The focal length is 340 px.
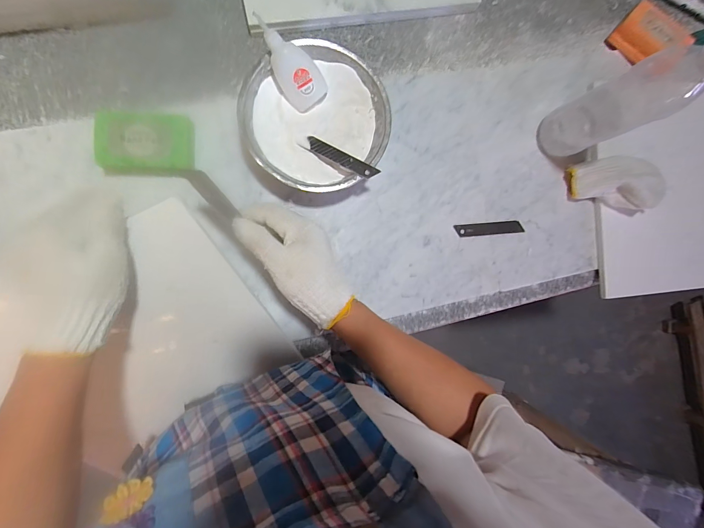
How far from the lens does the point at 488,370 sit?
132.0 centimetres

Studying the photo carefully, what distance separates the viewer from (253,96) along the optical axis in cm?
37.3

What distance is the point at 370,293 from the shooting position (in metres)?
0.434

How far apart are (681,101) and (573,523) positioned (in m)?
0.391

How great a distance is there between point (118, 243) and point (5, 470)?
173mm

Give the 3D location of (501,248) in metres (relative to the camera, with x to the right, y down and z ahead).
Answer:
(0.206, -0.022, 0.464)

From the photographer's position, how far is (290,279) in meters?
0.319

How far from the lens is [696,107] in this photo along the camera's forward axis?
65.8 centimetres

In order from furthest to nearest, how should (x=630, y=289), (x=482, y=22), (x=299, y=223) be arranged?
(x=630, y=289), (x=482, y=22), (x=299, y=223)

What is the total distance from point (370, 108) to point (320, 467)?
0.369 metres

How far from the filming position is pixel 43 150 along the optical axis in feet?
1.234

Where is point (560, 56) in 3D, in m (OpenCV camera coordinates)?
(0.299, -0.297, 0.481)

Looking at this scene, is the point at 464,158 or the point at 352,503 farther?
the point at 464,158

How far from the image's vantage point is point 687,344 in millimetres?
1523

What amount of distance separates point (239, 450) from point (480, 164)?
16.92 inches

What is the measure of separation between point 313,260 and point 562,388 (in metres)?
1.503

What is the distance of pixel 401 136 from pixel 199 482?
0.412 meters

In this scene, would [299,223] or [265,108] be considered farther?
[265,108]

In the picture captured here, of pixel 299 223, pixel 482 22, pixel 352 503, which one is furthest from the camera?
pixel 482 22

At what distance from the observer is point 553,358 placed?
1.367 meters

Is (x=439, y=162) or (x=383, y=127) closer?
(x=383, y=127)

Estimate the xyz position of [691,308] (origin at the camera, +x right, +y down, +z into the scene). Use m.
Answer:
(1.540, 0.201, 1.525)

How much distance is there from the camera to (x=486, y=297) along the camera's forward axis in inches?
18.33
